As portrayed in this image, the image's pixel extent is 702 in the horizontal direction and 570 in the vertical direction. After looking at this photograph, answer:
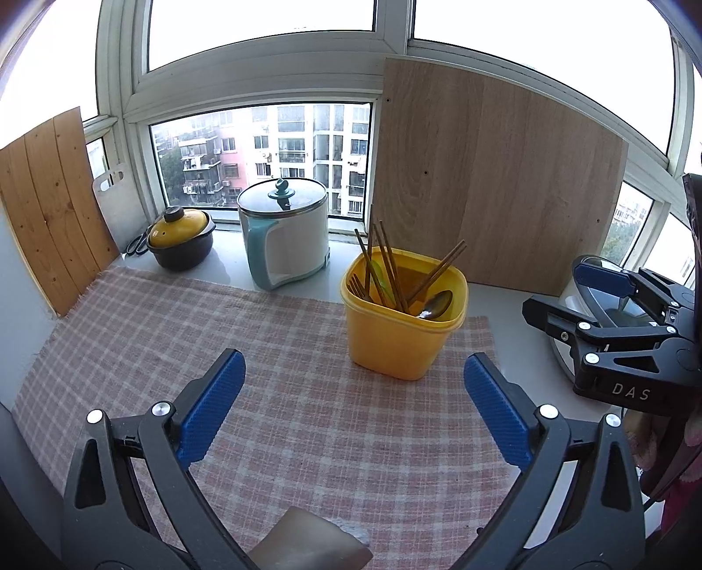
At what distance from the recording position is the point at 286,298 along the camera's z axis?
47.2 centimetres

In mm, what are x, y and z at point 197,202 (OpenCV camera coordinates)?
(-458, -219, 683)

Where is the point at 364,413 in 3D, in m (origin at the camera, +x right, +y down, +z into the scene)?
(0.015, 0.177, 0.318)

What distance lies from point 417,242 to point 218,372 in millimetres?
471

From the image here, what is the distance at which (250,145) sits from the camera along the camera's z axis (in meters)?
0.56

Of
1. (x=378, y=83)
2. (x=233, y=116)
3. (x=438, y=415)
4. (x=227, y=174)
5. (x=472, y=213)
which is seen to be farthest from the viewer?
(x=227, y=174)

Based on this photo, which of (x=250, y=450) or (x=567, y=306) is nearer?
(x=250, y=450)

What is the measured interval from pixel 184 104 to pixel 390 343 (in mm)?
649

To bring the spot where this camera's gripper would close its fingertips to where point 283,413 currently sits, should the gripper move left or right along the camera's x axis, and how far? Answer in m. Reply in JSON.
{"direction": "left", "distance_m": 0.089}

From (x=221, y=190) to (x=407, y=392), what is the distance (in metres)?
0.66

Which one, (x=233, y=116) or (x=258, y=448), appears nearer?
(x=258, y=448)

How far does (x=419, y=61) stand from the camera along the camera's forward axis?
33.6 cm

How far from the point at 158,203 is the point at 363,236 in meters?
0.64

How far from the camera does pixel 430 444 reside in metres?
0.28

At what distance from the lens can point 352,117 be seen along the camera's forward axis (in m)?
0.50

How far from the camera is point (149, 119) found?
47.6cm

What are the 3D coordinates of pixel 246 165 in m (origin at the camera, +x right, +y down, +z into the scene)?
(-0.265, -0.278, 0.601)

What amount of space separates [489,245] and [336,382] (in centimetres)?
38.1

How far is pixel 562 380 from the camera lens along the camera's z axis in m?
0.34

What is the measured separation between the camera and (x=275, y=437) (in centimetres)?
28.4

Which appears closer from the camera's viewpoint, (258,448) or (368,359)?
(258,448)

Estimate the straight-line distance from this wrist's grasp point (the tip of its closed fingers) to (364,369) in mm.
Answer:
260

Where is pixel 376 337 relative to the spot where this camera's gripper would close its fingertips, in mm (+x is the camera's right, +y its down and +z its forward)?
(28, 35, 176)

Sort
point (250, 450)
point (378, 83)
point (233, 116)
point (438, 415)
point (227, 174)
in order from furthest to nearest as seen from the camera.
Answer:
point (227, 174) > point (233, 116) > point (378, 83) > point (438, 415) > point (250, 450)

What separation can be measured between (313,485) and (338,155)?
605 millimetres

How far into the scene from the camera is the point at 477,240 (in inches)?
19.04

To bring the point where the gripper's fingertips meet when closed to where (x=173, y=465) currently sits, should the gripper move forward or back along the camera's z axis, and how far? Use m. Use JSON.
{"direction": "back", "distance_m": 0.090}
